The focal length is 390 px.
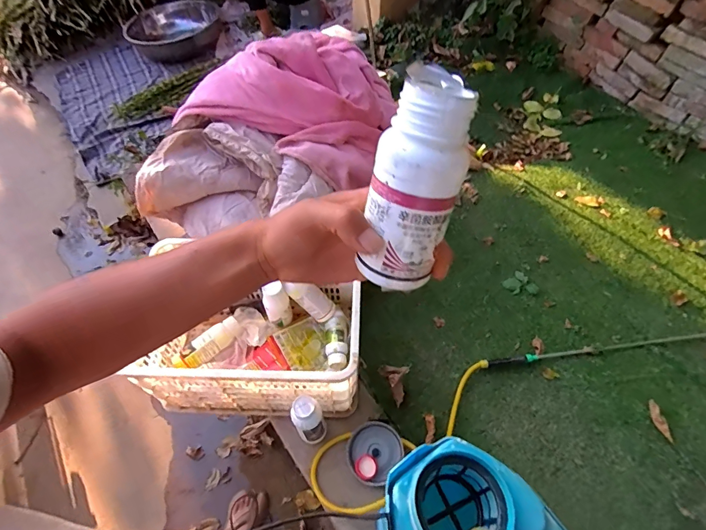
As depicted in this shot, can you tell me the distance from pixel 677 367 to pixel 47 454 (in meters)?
2.09

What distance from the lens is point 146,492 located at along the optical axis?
4.382 ft

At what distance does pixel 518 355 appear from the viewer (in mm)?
1152

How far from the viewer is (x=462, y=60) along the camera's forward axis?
7.339 feet

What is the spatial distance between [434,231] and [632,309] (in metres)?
1.33

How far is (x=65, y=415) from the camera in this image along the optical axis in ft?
4.81

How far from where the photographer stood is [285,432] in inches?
40.16

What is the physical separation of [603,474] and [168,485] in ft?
4.37

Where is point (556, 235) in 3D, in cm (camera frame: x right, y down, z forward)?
(75.1, -10.9, 144.7)

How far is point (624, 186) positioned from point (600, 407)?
40.67 inches

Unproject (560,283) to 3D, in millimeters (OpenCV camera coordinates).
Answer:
(694, 63, 1312)

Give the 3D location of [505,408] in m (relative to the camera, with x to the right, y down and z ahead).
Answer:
(0.415, 0.391, 1.071)

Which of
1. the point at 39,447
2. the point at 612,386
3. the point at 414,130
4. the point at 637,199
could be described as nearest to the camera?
the point at 414,130

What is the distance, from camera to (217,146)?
1.21 metres

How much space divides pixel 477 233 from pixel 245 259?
4.202ft

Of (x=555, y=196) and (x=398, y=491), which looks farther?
(x=555, y=196)

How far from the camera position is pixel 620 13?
1.83 m

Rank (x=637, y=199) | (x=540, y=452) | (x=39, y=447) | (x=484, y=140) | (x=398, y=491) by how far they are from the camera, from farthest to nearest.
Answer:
1. (x=484, y=140)
2. (x=637, y=199)
3. (x=39, y=447)
4. (x=540, y=452)
5. (x=398, y=491)

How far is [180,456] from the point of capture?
139.0 centimetres

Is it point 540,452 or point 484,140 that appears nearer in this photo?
point 540,452

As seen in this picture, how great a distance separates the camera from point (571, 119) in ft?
6.54

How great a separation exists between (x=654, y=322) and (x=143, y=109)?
2817 mm

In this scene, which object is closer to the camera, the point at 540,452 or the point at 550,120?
the point at 540,452
